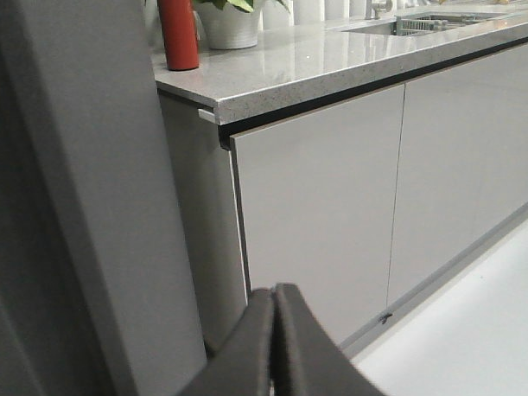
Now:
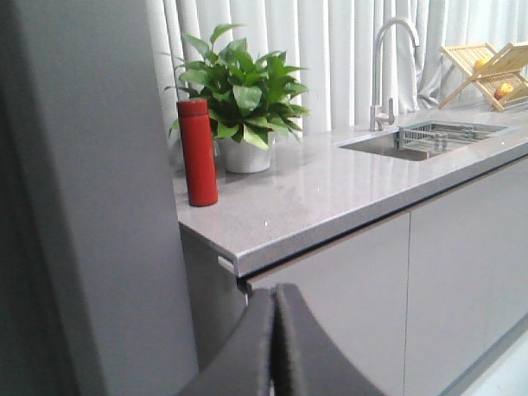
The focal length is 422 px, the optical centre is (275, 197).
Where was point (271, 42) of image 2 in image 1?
out of view
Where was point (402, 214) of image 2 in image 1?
[396, 86]
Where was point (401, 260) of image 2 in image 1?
[393, 136]
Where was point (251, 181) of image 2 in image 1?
[236, 53]
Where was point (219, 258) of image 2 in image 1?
[200, 110]
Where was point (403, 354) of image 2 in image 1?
[390, 237]
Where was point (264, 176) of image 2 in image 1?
[251, 51]
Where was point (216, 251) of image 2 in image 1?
[196, 102]
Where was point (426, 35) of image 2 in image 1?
out of view
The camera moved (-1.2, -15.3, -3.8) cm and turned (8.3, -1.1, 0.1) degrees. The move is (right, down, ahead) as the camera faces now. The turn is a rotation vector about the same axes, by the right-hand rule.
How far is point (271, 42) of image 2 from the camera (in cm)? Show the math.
Same point in image 1: out of view, so can't triangulate
Estimated depth ≈ 149.1 cm
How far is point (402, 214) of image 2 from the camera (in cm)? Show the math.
Same point in image 1: (396, 86)
Lens distortion: small
Corrected for the turn = (396, 86) rotated by (-8.3, 1.1, -0.1) degrees = (401, 149)
Shift in y = 149 - 214 = -65 px
Pixels from centre = 149 - 197 = -48 px
Depth = (focal length · move down - pixels from centre · move ahead) / shift = (422 · (-15.3) - (-48) · (-3.8)) / (-65) = (-6456.6 - 182.4) / (-65) = -6639 / (-65) = 102.1 cm
